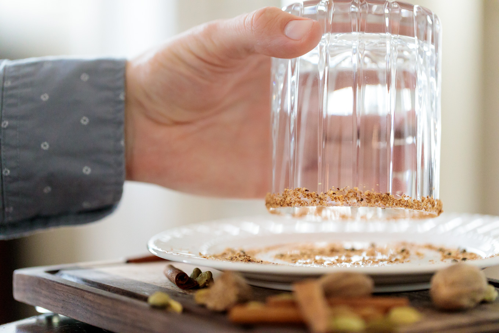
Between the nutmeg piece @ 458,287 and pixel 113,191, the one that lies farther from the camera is pixel 113,191.
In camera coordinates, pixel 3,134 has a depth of 14 inches.
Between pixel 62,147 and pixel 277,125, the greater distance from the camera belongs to pixel 62,147.
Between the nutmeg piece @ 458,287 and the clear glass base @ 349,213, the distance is 5 inches.
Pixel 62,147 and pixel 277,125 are 5 inches apart.
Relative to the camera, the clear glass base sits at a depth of 14 inches.
